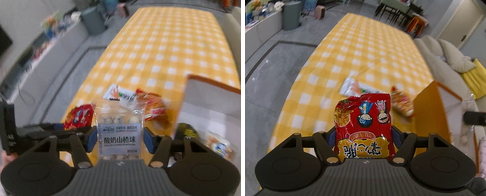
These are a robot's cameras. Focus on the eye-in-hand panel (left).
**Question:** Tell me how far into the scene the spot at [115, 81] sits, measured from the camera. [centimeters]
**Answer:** 39.5 centimeters.

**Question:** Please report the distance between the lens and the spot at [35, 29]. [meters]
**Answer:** 1.147 meters.

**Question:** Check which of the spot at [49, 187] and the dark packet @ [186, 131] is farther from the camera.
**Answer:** The dark packet @ [186, 131].

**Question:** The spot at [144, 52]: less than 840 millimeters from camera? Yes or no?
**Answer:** Yes.

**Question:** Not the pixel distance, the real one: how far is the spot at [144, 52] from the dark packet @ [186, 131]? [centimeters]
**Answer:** 32.2 centimeters.

